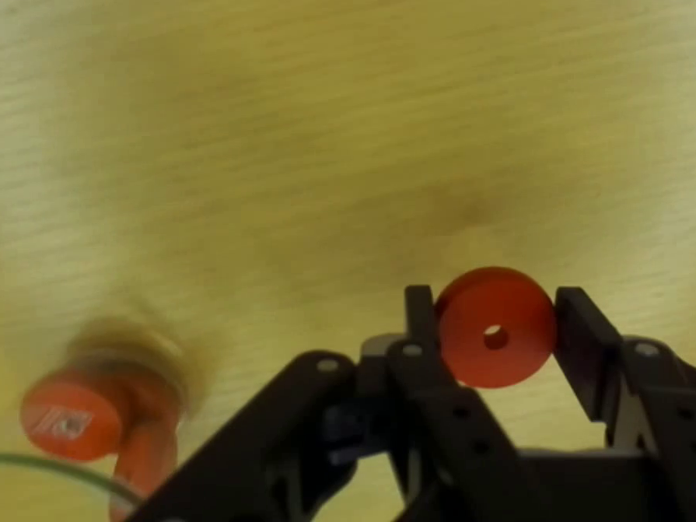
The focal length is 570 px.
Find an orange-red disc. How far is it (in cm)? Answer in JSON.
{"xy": [484, 313], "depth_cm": 15.6}
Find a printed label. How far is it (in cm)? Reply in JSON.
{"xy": [68, 423], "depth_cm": 19.8}
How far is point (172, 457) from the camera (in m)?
0.21
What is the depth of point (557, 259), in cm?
20.8
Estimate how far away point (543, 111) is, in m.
0.19
